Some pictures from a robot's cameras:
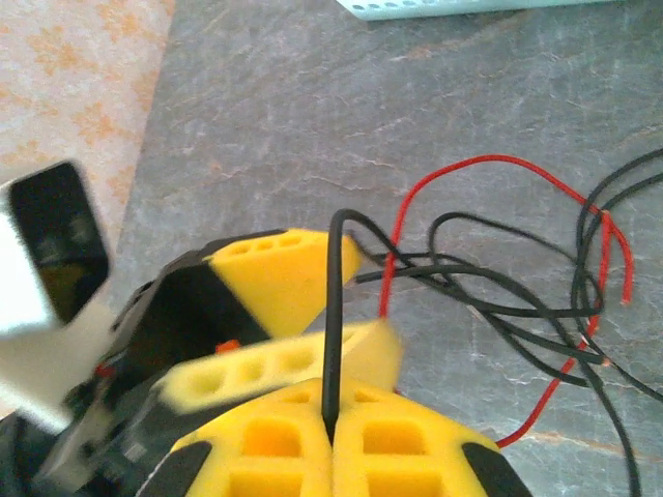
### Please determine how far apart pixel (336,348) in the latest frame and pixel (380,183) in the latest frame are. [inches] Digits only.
9.1

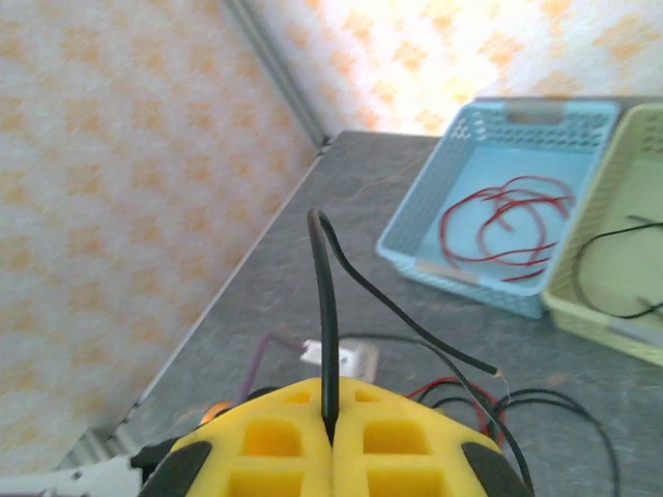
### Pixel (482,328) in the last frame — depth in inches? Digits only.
19.5

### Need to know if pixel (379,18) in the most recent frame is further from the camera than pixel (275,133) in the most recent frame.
No.

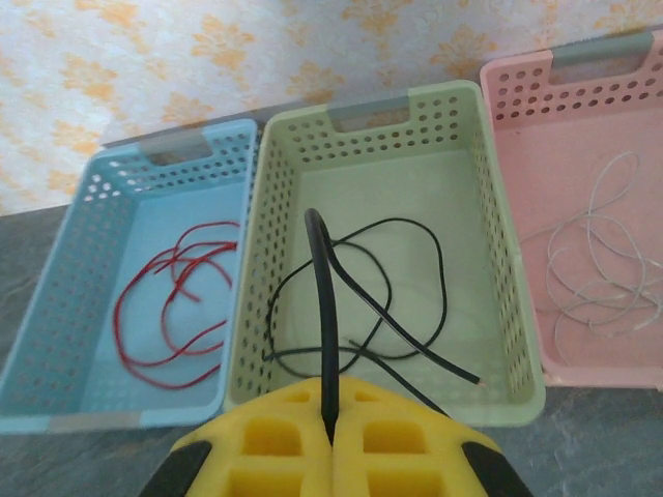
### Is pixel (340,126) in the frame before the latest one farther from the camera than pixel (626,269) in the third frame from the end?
Yes.

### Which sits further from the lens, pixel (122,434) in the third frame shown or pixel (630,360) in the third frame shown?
pixel (122,434) in the third frame shown

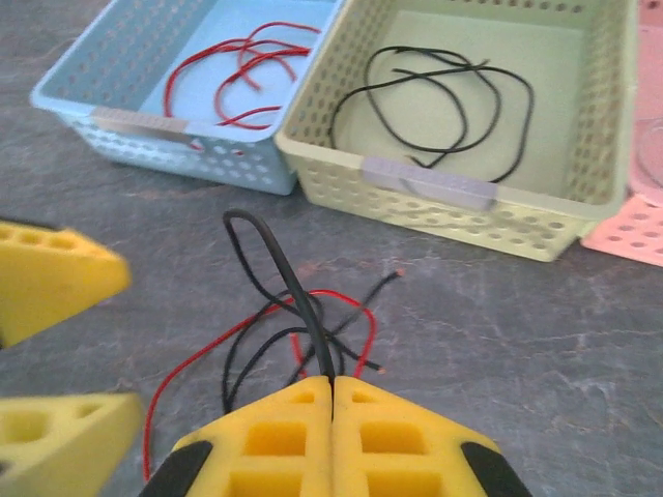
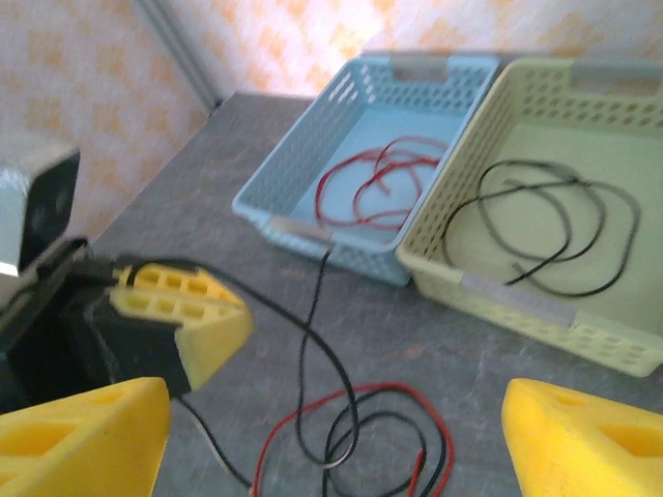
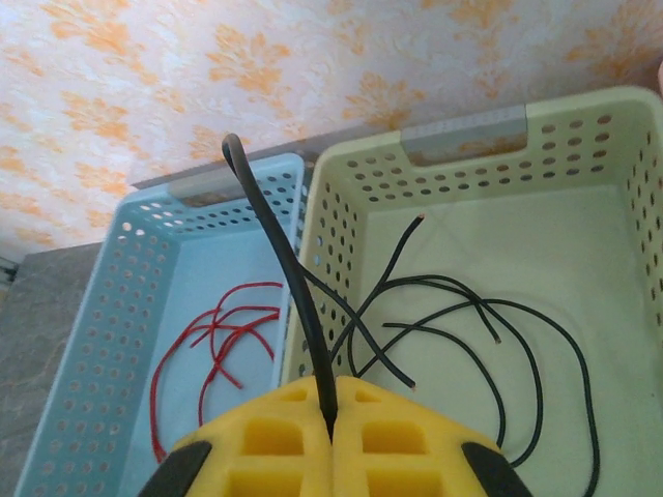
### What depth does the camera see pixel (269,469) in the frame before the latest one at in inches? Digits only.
14.0

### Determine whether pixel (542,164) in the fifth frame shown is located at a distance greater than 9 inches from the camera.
Yes.

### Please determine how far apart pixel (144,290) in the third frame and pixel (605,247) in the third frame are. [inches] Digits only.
18.1

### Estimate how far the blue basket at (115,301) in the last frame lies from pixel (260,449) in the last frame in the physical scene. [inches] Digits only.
14.0

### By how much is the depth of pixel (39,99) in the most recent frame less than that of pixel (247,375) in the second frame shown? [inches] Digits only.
11.9

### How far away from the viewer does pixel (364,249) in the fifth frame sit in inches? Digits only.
14.1

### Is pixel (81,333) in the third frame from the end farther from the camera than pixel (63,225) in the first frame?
Yes.

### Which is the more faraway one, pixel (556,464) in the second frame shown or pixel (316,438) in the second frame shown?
pixel (556,464) in the second frame shown

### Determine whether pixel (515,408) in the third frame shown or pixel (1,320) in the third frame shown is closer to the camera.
pixel (515,408) in the third frame shown

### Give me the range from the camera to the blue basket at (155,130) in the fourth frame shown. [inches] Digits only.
11.0

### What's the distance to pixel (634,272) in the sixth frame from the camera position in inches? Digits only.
10.0

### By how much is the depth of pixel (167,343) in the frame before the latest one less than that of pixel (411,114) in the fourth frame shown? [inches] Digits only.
7.7

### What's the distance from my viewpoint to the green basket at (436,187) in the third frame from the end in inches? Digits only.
9.2

